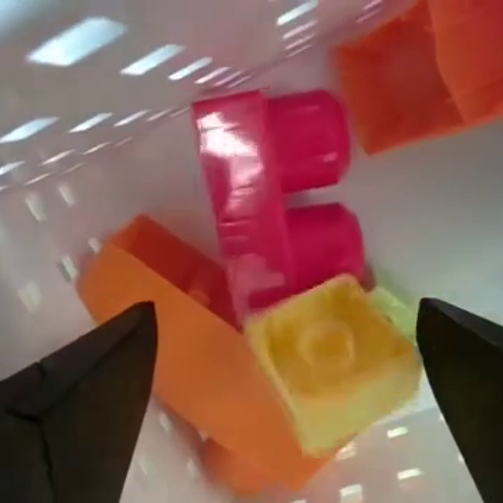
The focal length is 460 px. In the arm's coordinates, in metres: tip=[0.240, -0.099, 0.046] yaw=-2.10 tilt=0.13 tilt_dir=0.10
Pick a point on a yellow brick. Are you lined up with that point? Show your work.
Yellow brick: pixel (334, 365)
Spot straight below the gripper: (298, 328)
Gap right in the image: about 0.009 m
Gap up in the image: about -0.007 m
Image right, in the arm's axes = (cos(yaw), sin(yaw)) = (cos(-2.10), sin(-2.10)) = (-0.505, -0.863)
Image up, in the arm's axes = (-sin(yaw), cos(yaw)) = (0.863, -0.505)
Move = gap right * image right + gap up * image up = 0.009 * (-0.505, -0.863) + (-0.007) * (0.863, -0.505) = (-0.011, -0.004) m
Target = tip + move = (0.240, -0.099) + (-0.011, -0.004) = (0.229, -0.103) m
Length of the move = sqrt((-0.011)^2 + (-0.004)^2) = 0.012 m
Lined up (within 0.02 m)? 0.012 < 0.02, so yes
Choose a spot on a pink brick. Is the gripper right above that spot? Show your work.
Pink brick: pixel (271, 197)
Spot straight below the gripper: (298, 328)
Gap right in the image: about -0.007 m
Gap up in the image: about 0.030 m
Image right, in the arm's axes = (cos(yaw), sin(yaw)) = (cos(-2.10), sin(-2.10)) = (-0.505, -0.863)
Image up, in the arm's axes = (-sin(yaw), cos(yaw)) = (0.863, -0.505)
Move = gap right * image right + gap up * image up = -0.007 * (-0.505, -0.863) + 0.030 * (0.863, -0.505) = (0.029, -0.009) m
Target = tip + move = (0.240, -0.099) + (0.029, -0.009) = (0.269, -0.108) m
Length of the move = sqrt(0.029^2 + (-0.009)^2) = 0.030 m
Lined up (within 0.02 m)? 0.030 >= 0.02, so no
